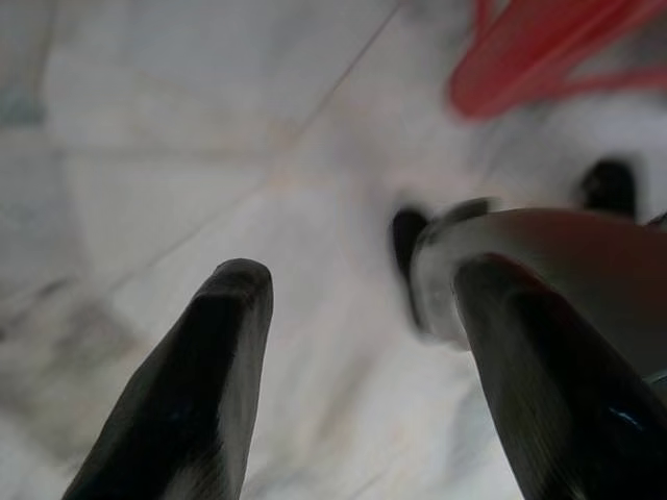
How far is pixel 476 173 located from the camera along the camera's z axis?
615mm

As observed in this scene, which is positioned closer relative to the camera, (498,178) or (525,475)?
(525,475)

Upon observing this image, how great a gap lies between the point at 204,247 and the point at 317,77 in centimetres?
30.5

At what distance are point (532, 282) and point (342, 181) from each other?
55.9 cm

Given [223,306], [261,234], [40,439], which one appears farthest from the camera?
[40,439]

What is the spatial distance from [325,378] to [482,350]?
0.61m

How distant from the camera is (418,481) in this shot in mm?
700

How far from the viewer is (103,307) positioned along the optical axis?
69.1 centimetres

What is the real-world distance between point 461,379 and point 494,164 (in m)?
0.33

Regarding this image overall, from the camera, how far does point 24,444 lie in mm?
783

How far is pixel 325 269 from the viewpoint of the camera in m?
0.65

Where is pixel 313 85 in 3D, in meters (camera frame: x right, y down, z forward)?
(-0.034, -0.238, 0.610)

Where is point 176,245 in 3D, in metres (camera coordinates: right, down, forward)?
(-0.250, -0.008, 0.661)

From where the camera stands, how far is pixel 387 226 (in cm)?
63.3

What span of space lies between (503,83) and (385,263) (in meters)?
0.30

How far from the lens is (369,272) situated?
64.3 cm

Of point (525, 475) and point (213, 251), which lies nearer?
point (525, 475)

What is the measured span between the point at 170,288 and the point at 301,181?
26.9cm

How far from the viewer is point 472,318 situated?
93 millimetres

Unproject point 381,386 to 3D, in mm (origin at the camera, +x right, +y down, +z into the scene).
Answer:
(71, 215, 668)

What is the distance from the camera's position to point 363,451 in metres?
0.69

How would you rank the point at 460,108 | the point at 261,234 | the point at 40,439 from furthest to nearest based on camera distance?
the point at 40,439, the point at 261,234, the point at 460,108

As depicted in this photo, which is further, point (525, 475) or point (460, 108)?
point (460, 108)
